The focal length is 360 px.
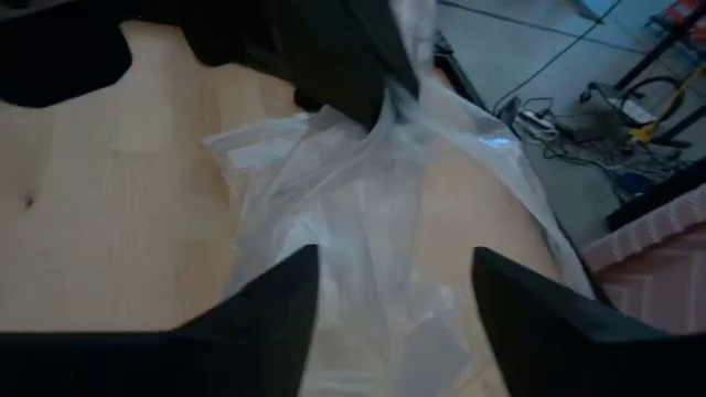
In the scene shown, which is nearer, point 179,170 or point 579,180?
point 179,170

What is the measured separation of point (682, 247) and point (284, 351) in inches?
39.38

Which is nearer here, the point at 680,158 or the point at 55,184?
the point at 55,184

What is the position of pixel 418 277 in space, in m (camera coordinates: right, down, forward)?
(0.057, 0.070, 0.328)

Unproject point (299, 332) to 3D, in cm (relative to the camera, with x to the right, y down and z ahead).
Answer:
(-1.3, 3.1, 8.4)

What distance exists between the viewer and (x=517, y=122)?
1985 mm

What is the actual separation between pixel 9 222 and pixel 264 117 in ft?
0.716

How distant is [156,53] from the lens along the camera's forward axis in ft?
1.229

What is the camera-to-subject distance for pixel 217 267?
270 millimetres

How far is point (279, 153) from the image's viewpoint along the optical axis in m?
0.352

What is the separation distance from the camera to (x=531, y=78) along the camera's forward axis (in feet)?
7.829

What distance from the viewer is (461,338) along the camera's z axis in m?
0.308

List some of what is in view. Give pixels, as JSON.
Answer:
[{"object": "clear plastic bag", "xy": [364, 189]}]

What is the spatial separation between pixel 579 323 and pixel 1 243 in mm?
318

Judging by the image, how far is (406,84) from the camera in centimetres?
7.6

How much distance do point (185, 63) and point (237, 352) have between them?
1.324 feet

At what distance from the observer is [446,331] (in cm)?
30.7

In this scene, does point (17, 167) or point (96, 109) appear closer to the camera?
point (17, 167)
